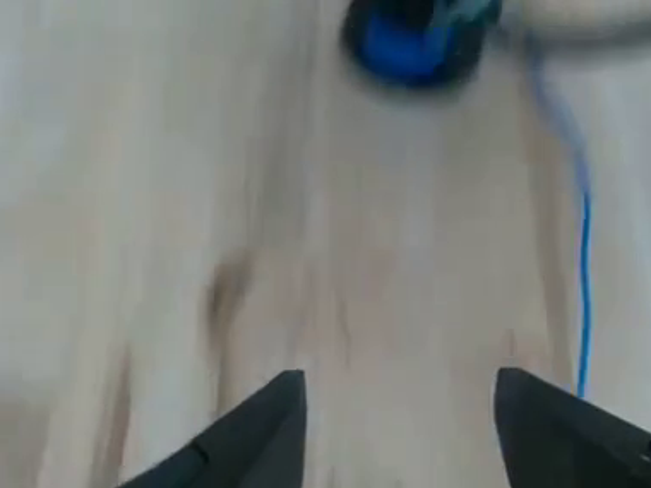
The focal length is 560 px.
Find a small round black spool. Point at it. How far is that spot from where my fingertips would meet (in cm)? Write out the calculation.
Where the fingertips would meet: pixel (403, 401), depth: about 10.9 cm
Small round black spool: pixel (417, 53), depth: about 23.2 cm
Ahead = object depth - fingertip depth = 23.2 - 10.9 = 12.3 cm
Right of the fingertips: about 1.8 cm
Down from the fingertips: about -12.5 cm
Distance = sqrt(ahead^2 + right^2 + down^2) = sqrt(12.3^2 + 1.8^2 + (-12.5)^2) = 17.6 cm
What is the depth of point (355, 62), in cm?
23.4
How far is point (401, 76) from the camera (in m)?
0.23
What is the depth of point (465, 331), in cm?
20.3
